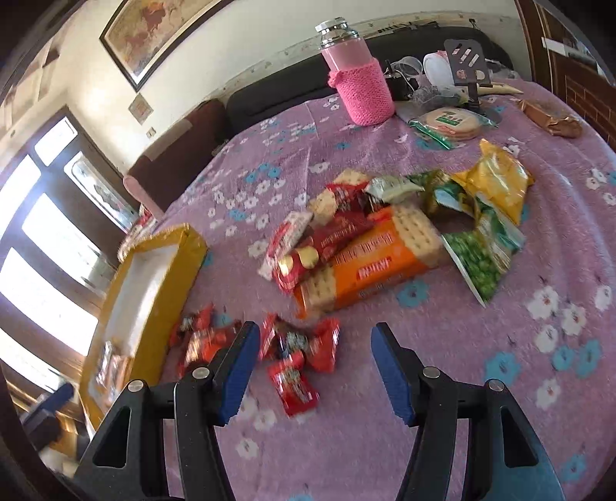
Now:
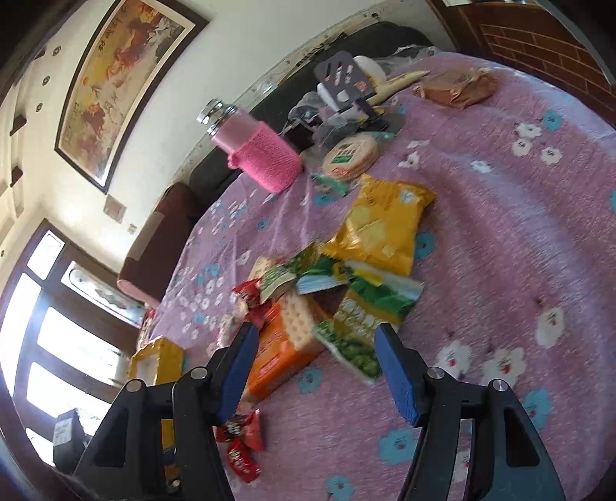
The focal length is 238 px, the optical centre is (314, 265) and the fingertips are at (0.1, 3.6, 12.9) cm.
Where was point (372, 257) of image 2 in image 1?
[495, 200]
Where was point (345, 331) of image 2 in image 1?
[484, 244]
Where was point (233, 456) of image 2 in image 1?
[291, 378]
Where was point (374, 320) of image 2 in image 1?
[496, 248]
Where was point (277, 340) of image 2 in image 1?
[387, 243]
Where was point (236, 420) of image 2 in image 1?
[302, 330]
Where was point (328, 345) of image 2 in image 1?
[455, 258]
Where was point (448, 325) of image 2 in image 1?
[542, 274]
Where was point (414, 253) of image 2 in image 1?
[520, 213]
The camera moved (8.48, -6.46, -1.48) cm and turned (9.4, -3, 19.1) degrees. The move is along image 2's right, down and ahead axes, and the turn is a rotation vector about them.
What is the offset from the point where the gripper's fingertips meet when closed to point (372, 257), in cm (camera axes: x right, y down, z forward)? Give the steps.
Match in image 1: (495, 200)
Lens distortion: too large to triangulate
Estimated depth ≈ 15.0 cm
Right of the camera = (x − centre x) × depth ÷ focal length = (372 − 314) × 15.0 ÷ 238 = 3.7 cm
Down from the camera = (y − centre y) × depth ÷ focal length = (257 − 265) × 15.0 ÷ 238 = -0.5 cm
From the fingertips = (right, down, depth) − fingertips = (3.7, -0.5, 15.0) − (0.1, 3.6, 12.9) = (3.6, -4.1, 2.1) cm
Between the fingers? no
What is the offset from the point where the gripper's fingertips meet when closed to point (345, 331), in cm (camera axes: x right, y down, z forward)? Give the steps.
Match in image 1: (484, 244)
Lens distortion: too large to triangulate
Estimated depth ≈ 13.1 cm
Right of the camera ≈ 1.8 cm
Down from the camera ≈ 3.8 cm
From the fingertips = (right, down, depth) − fingertips = (1.8, 3.8, 13.1) − (0.1, 3.6, 12.9) = (1.7, 0.2, 0.2) cm
Between the fingers? yes
